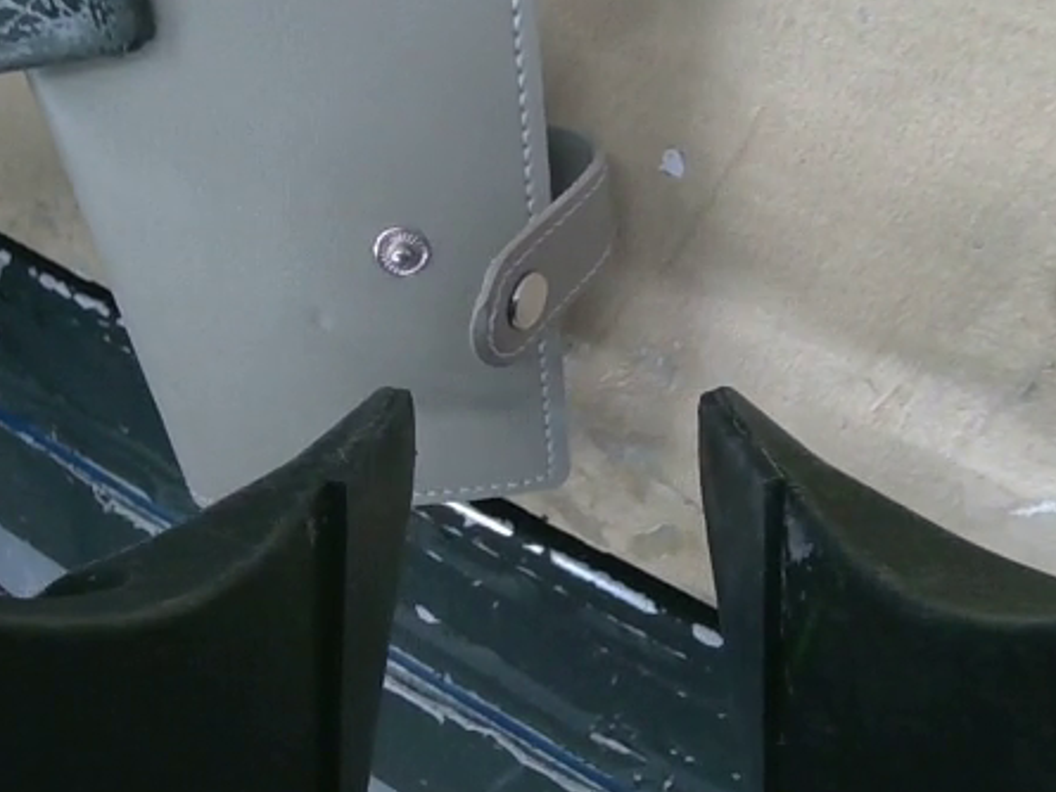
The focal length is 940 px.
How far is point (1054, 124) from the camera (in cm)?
15.4
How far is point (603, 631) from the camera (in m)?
0.232
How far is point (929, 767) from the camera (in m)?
0.063
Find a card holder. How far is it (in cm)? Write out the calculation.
Position in the image: (335, 200)
Opposite edges: (93, 231), (605, 177)
Span in the image = sqrt((605 - 93)^2 + (231 - 177)^2) = 515 px
True span ≈ 8.6 cm
Depth = focal length * true span / span in the image = 940 * 8.6 / 515 = 15.7 cm
